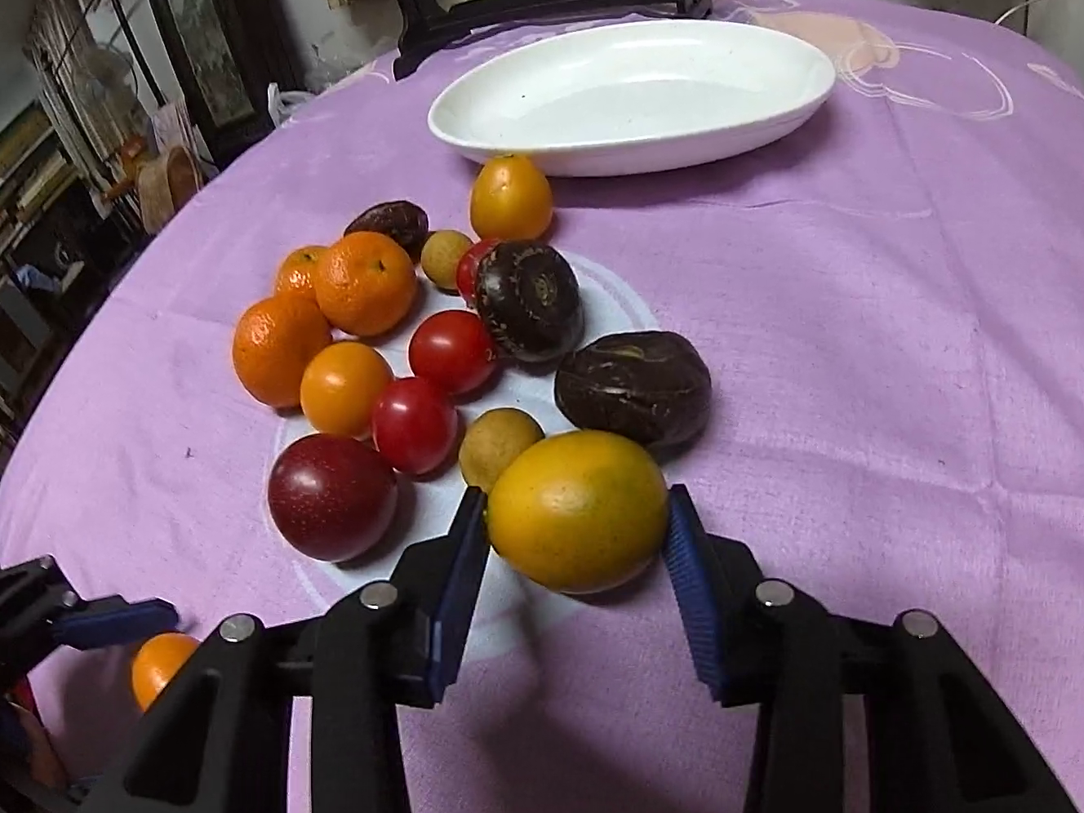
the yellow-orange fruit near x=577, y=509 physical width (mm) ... 41
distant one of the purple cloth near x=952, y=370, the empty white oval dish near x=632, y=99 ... empty white oval dish
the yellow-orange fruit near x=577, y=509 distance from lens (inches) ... 4.0
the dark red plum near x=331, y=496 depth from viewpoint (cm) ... 12.1
